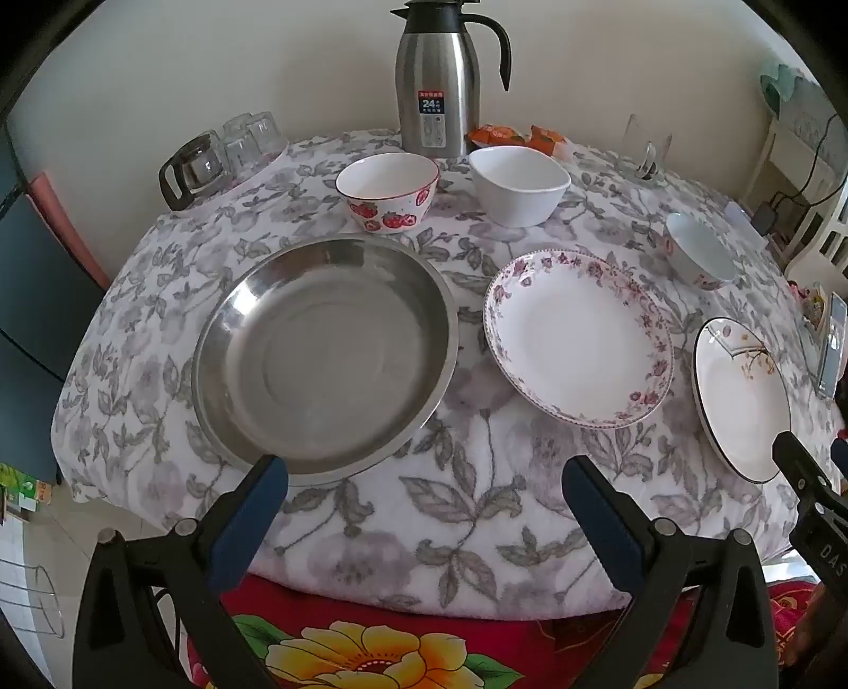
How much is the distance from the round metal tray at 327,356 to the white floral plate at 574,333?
219 millimetres
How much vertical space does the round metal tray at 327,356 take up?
32 millimetres
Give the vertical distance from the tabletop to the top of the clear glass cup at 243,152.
89 millimetres
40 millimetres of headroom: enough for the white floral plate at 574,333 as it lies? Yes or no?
yes
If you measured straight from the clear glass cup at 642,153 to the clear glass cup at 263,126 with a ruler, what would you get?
656 millimetres
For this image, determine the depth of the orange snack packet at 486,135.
399 millimetres
